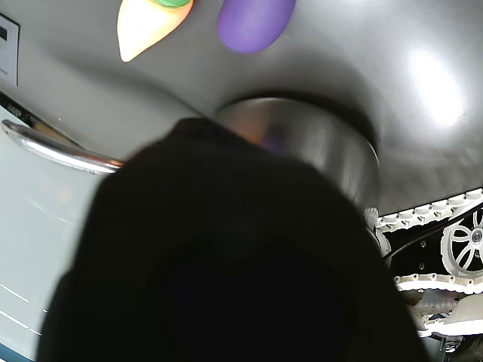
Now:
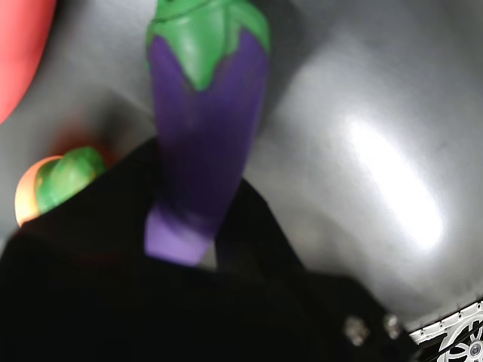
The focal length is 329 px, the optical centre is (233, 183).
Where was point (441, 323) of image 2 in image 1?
[447, 201]
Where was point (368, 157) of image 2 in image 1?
out of view
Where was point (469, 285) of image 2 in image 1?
[469, 157]
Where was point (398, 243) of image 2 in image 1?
[381, 60]
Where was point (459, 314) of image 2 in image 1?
[464, 195]
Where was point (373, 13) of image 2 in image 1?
out of view
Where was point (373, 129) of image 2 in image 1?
out of view
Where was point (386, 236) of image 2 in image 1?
[367, 49]
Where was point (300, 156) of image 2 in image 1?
out of view
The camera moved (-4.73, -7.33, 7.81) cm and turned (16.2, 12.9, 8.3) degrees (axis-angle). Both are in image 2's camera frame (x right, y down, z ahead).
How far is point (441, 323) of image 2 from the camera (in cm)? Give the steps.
Match in image 1: (447, 201)
Lens distortion: too large to triangulate
Depth by eye ≈ 26.7 cm
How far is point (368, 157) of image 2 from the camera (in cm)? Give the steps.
Match in image 1: out of view, so can't triangulate
Depth by eye ≈ 12.4 cm
